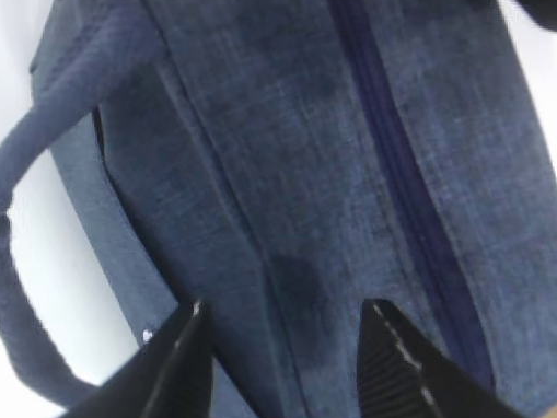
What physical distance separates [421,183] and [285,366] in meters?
0.06

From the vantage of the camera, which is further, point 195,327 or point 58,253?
point 58,253

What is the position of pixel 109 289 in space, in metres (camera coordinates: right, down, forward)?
(-0.091, 0.043, 0.292)

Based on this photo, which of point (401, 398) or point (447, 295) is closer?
point (401, 398)

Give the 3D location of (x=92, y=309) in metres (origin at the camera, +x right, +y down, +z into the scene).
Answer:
(-0.099, 0.053, 0.289)

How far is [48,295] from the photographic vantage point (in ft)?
0.92

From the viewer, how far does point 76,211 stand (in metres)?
0.28

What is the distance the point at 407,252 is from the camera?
135mm

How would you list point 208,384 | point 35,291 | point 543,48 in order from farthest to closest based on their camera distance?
point 543,48, point 35,291, point 208,384

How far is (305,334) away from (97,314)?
0.635 ft

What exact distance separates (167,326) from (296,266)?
3.7cm

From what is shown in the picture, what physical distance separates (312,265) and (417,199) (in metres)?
0.03

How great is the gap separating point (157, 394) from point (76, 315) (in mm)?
227

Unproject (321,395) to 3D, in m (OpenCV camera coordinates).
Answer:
(0.010, 0.045, 0.131)

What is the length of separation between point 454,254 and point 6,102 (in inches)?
9.21

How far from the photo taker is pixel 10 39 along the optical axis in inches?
10.64

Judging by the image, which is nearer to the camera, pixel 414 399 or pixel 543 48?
pixel 414 399

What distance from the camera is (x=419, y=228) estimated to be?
0.446ft

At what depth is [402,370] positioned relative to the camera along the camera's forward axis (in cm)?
9.0

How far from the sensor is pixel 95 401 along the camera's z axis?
0.255 feet

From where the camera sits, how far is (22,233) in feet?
0.91

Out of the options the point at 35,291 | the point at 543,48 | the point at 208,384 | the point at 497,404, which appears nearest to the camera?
the point at 497,404

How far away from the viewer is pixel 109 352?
29.2cm
